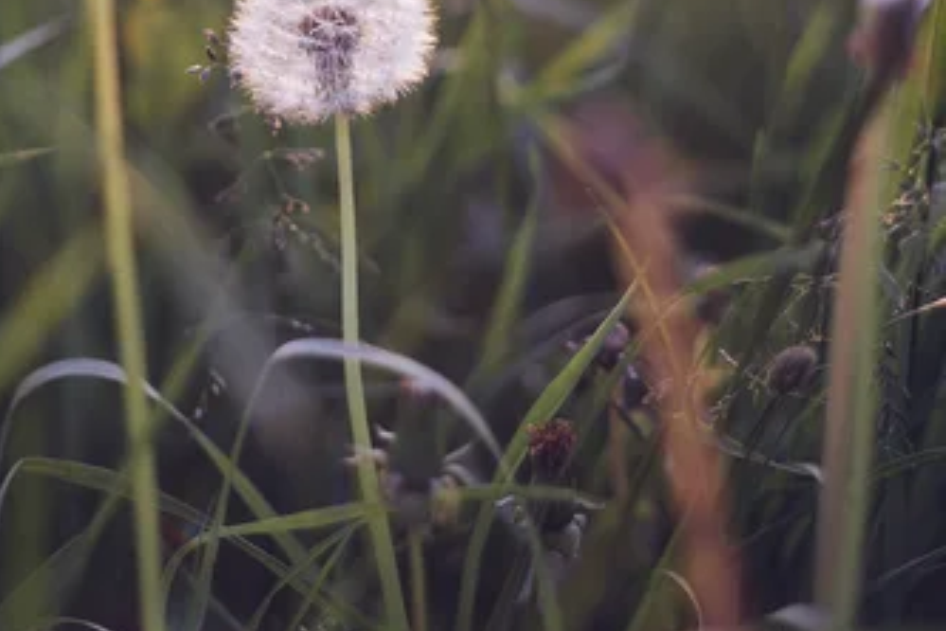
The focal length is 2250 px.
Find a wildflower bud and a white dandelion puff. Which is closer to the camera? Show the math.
Wildflower bud: at (887, 27), depth ≈ 37.4 cm
White dandelion puff: at (330, 32), depth ≈ 45.4 cm
Comparison: 37.4 < 45.4
Closer to the camera: wildflower bud
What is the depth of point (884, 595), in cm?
46.1
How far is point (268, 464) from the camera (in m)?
0.531
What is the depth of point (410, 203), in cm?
57.4
